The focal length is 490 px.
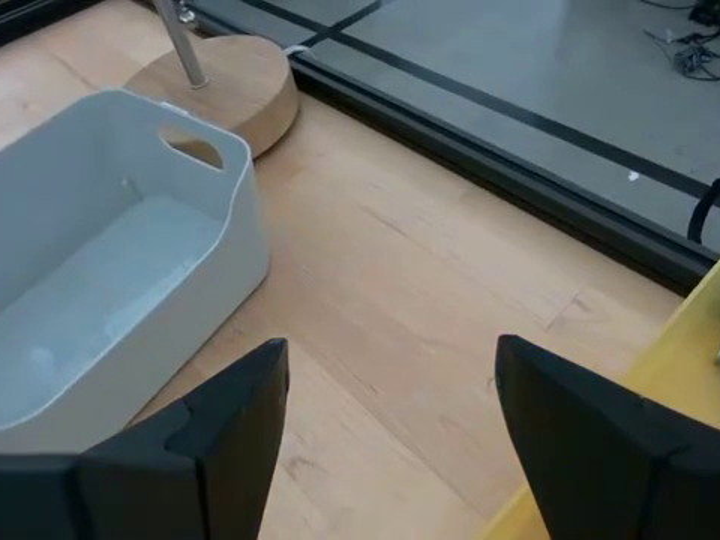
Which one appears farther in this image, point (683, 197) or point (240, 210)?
point (683, 197)

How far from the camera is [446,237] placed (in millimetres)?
299

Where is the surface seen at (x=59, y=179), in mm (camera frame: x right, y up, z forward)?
(-183, 55, 286)

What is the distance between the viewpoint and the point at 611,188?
4.976 ft

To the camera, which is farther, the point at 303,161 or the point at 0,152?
the point at 303,161

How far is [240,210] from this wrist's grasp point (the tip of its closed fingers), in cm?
14.9

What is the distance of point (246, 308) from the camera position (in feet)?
0.913

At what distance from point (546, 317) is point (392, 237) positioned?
0.100m

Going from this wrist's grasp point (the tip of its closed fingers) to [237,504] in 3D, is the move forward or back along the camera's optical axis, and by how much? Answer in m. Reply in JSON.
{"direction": "back", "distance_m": 0.038}

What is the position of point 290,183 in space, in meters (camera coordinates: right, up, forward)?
(-0.049, 0.061, 0.340)

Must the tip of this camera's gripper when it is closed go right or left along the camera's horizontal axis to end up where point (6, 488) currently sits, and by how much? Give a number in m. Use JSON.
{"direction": "left", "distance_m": 0.032}

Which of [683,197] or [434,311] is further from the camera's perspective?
[683,197]

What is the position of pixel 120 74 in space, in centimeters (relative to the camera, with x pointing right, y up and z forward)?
(-22.8, 18.6, 45.0)

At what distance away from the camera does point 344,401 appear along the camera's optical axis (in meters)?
0.241

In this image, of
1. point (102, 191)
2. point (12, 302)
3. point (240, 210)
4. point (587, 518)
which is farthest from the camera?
point (102, 191)

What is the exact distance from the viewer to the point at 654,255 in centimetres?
26.1

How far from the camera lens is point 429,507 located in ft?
0.683

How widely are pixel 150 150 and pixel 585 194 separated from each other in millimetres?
268

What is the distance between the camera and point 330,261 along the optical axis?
0.295 metres

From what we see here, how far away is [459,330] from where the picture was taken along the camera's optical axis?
26.0cm

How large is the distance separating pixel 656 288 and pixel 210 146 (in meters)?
0.266

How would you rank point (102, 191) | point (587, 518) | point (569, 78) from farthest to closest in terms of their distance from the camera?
point (569, 78) > point (102, 191) > point (587, 518)

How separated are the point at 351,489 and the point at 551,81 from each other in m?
2.006

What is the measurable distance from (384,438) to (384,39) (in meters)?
2.284

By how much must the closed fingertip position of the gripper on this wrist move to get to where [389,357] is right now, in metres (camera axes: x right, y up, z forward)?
(0.009, -0.027, 0.144)

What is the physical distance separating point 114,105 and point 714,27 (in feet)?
8.089

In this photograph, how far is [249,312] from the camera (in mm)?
276
